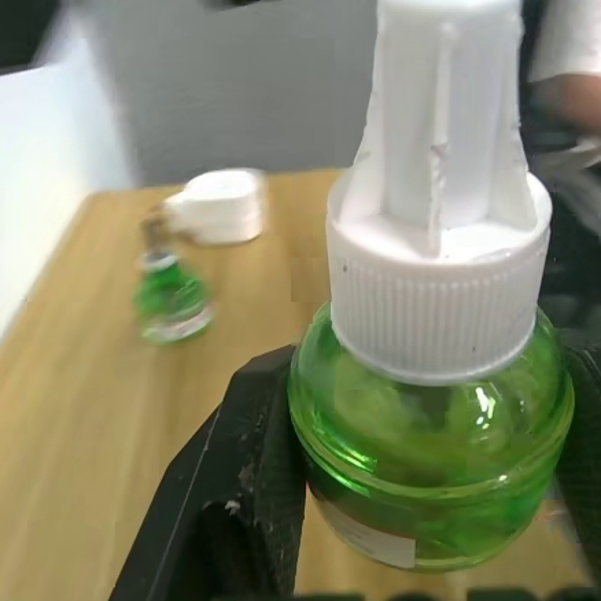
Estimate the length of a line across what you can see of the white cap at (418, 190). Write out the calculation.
Real size ≈ 2.5 cm
Edge pixels: (332, 190), (545, 190)
Size in the image = 545 - 332 = 213 px
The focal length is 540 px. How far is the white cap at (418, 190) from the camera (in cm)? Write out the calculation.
Distance from the camera = focal length * real size / size in the image = 540 * 2.5 / 213 = 6.3 cm
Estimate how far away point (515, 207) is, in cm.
6.1
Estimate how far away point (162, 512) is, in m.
0.061
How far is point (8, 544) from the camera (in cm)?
23.9
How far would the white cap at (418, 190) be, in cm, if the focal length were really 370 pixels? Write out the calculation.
Distance from the camera = focal length * real size / size in the image = 370 * 2.5 / 213 = 4.3 cm
